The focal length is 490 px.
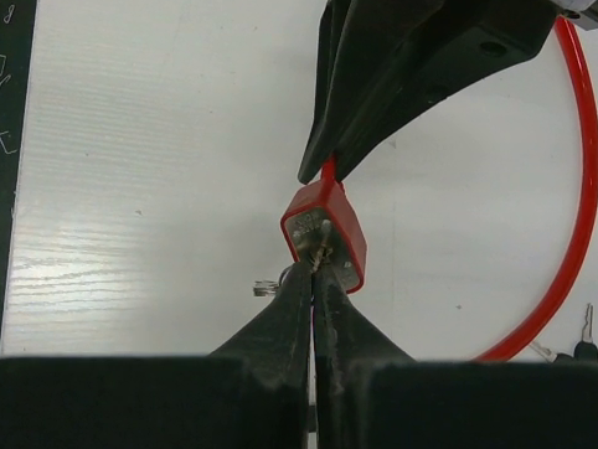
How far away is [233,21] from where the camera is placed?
12.75 inches

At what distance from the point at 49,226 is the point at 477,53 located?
0.814 feet

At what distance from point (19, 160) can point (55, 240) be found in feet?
0.16

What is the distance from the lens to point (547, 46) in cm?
40.1

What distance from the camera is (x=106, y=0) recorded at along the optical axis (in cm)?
30.2

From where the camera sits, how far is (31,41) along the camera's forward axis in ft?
0.99

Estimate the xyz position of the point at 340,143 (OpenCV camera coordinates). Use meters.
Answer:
(0.017, -0.033, 0.198)

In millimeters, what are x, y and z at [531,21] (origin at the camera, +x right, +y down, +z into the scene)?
(63, -55, 128)

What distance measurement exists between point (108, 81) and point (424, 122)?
22.0 centimetres

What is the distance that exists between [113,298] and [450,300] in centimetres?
23.0

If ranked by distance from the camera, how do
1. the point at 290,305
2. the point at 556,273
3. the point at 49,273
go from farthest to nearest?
the point at 556,273 > the point at 49,273 > the point at 290,305

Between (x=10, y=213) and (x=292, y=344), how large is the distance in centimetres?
26.8

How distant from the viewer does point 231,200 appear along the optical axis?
313 mm

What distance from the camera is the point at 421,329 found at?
0.34 metres

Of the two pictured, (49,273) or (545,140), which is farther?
(545,140)

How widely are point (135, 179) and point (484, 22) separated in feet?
0.75

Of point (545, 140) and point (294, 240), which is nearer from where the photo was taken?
point (294, 240)

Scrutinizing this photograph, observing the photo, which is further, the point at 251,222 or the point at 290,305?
the point at 251,222

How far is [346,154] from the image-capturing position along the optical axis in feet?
0.66

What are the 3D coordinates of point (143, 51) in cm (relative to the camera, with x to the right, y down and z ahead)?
(-9.8, -10.9, 30.6)

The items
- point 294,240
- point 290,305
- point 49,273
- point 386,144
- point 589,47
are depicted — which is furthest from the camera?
point 589,47

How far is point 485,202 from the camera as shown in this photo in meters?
0.37

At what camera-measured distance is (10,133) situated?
11.63 inches
